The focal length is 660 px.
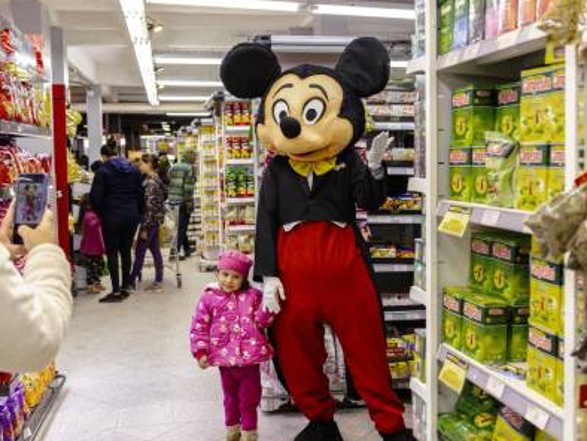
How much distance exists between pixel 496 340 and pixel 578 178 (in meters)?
0.94

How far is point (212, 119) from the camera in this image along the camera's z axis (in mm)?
10011

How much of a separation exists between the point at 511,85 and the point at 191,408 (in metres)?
2.97

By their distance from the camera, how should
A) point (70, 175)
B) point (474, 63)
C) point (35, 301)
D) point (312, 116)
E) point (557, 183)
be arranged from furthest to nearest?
point (70, 175)
point (312, 116)
point (474, 63)
point (557, 183)
point (35, 301)

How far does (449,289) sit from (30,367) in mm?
1611

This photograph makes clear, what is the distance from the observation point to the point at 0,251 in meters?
1.33

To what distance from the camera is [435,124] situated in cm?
250

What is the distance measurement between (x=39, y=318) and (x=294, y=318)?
6.94 feet

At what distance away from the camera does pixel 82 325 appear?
652 cm

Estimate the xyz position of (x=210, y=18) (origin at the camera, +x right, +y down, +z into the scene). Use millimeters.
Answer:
(-1270, -3098, 9965)

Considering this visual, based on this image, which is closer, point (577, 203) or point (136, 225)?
point (577, 203)

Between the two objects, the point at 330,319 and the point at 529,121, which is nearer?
the point at 529,121

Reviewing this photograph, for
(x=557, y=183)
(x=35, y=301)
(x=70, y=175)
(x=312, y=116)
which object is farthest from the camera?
(x=70, y=175)

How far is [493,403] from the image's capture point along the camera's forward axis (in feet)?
8.17

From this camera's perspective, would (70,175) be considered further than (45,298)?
Yes

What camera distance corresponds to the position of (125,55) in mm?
14003

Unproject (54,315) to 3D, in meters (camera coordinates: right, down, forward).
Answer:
(-0.52, 0.21, 1.44)

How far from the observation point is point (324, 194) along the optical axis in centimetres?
338

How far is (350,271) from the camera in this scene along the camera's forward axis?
334cm

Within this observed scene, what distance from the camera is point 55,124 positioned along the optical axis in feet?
21.7

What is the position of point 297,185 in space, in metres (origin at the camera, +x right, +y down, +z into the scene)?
(0.02, -0.18, 3.42)

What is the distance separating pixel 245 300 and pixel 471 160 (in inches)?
60.4

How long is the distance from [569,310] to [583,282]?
0.27 ft
